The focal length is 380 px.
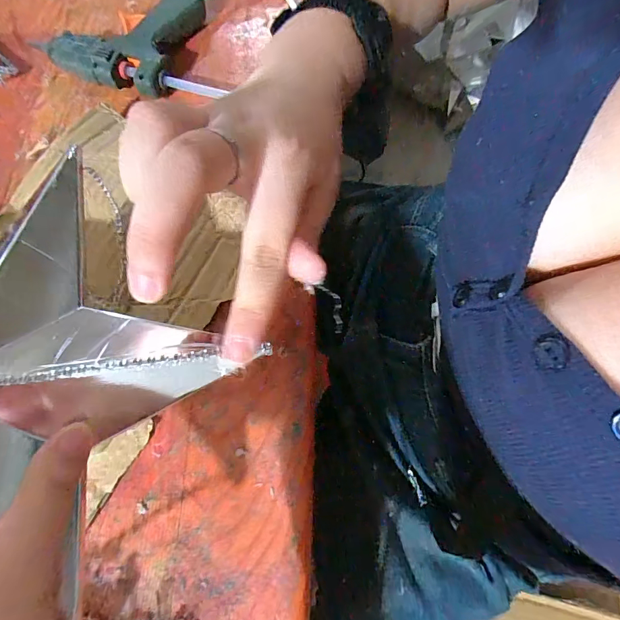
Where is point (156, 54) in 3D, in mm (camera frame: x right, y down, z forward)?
(-129, -214, 302)

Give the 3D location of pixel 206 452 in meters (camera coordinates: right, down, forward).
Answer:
(-0.069, 0.091, 0.251)

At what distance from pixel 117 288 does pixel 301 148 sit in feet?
0.612

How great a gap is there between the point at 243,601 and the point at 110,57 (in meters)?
0.407

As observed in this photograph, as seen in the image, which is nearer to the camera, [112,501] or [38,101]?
[112,501]

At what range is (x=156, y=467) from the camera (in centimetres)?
24.8

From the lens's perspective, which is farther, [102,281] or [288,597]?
[102,281]

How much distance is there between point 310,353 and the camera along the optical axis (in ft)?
0.867

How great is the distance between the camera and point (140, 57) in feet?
0.989

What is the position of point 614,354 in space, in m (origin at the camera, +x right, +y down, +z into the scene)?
(0.104, 0.015, 0.136)

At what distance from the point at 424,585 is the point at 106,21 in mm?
577

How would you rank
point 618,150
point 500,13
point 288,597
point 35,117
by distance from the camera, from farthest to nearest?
point 35,117 → point 500,13 → point 288,597 → point 618,150

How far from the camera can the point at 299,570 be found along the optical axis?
0.233 metres

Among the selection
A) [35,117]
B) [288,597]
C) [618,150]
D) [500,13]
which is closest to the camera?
[618,150]

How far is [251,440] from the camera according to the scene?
0.252 meters

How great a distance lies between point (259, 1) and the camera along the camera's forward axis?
352 mm

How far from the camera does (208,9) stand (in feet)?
1.112

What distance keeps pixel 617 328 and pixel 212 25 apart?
0.396 meters

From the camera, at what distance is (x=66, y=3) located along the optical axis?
13.87 inches

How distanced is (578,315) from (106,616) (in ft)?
0.958

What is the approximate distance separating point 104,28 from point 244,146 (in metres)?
0.341

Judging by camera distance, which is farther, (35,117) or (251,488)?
(35,117)
